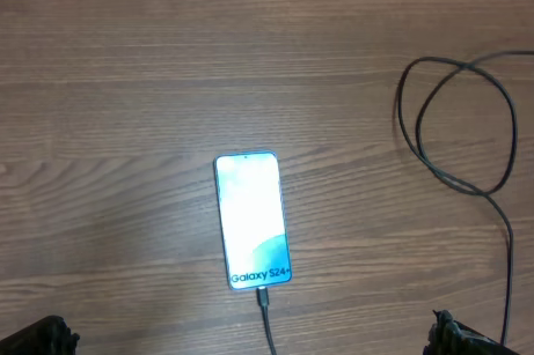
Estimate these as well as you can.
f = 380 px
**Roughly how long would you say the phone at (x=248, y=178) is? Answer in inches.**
6.2 inches

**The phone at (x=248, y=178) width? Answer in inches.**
2.9 inches

